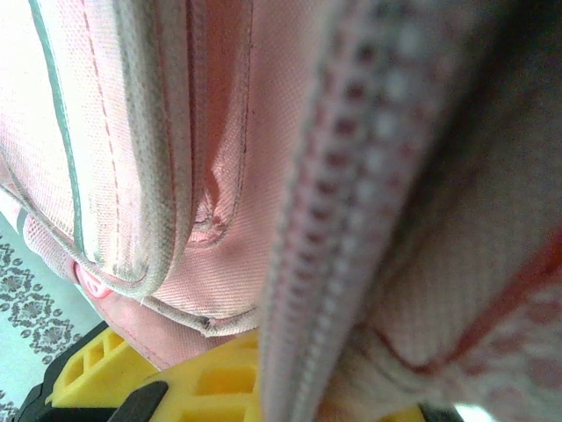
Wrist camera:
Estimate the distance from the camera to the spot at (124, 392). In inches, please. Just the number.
5.8

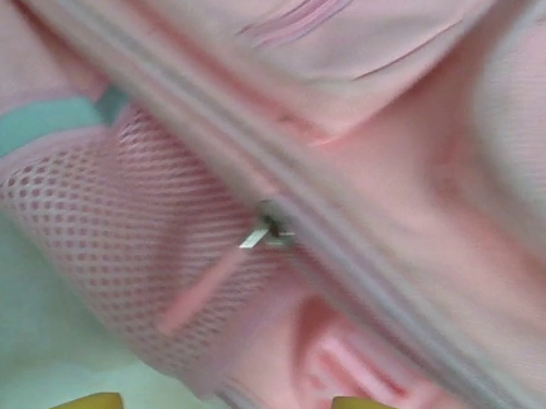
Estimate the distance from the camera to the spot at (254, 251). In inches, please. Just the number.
5.3

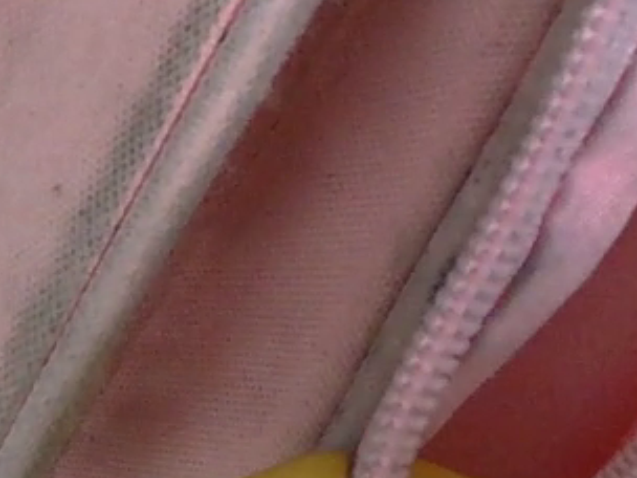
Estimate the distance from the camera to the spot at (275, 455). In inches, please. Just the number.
3.8

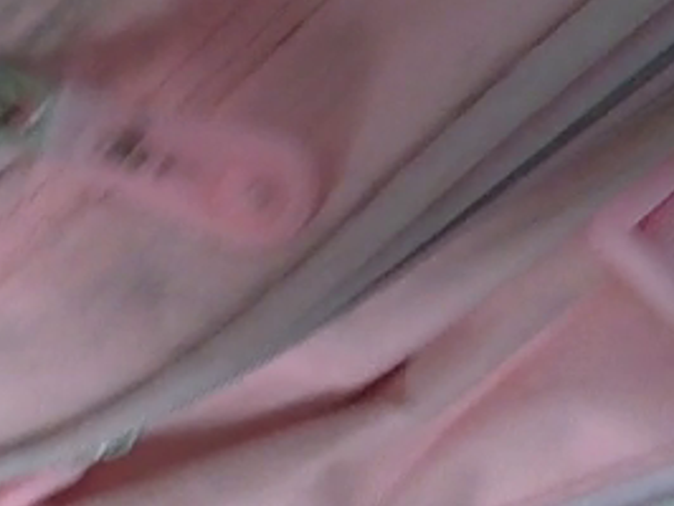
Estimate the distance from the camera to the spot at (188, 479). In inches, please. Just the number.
6.0

